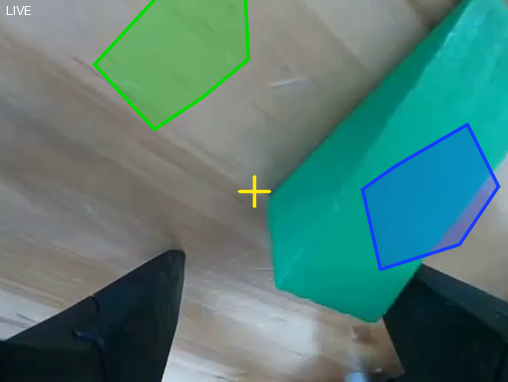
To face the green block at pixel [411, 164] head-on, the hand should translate 2 centimetres right and 4 centimetres up.
